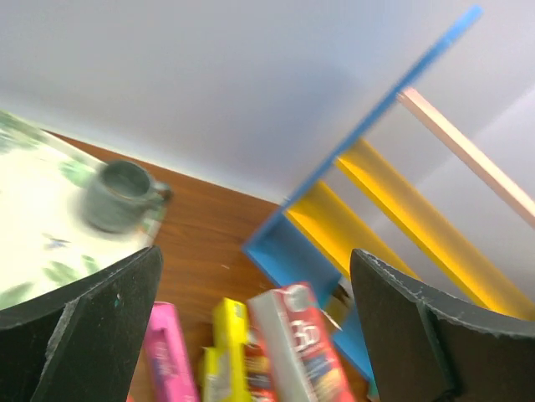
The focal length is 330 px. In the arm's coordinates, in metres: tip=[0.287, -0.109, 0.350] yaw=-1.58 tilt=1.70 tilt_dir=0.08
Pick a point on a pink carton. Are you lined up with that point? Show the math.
Pink carton: at (164, 345)
Going straight down, the gripper lands: below the image
Offset right in the image: about 0.060 m
Offset up in the image: about 0.110 m
Image right, in the arm's axes = (cos(yaw), sin(yaw)) = (cos(-1.58), sin(-1.58)) = (-0.009, -1.000)
Image up, in the arm's axes = (-sin(yaw), cos(yaw)) = (1.000, -0.009)
Move = offset right * image right + offset up * image up = 0.060 * (-0.009, -1.000) + 0.110 * (1.000, -0.009) = (0.109, -0.061) m
New position = tip + move = (0.287, -0.109) + (0.109, -0.061) = (0.396, -0.170) m
Length of the move = sqrt(0.109^2 + (-0.061)^2) = 0.125 m
Lined up (within 0.02 m)? 0.125 >= 0.02, so no
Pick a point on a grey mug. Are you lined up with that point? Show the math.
Grey mug: at (118, 203)
Going straight down, the gripper lands: below the image
Offset right in the image: about -0.069 m
Offset up in the image: about 0.249 m
Image right, in the arm's axes = (cos(yaw), sin(yaw)) = (cos(-1.58), sin(-1.58)) = (-0.009, -1.000)
Image up, in the arm's axes = (-sin(yaw), cos(yaw)) = (1.000, -0.009)
Move = offset right * image right + offset up * image up = -0.069 * (-0.009, -1.000) + 0.249 * (1.000, -0.009) = (0.250, 0.067) m
New position = tip + move = (0.287, -0.109) + (0.250, 0.067) = (0.537, -0.042) m
Length of the move = sqrt(0.250^2 + 0.067^2) = 0.259 m
Lined up (within 0.02 m)? 0.259 >= 0.02, so no
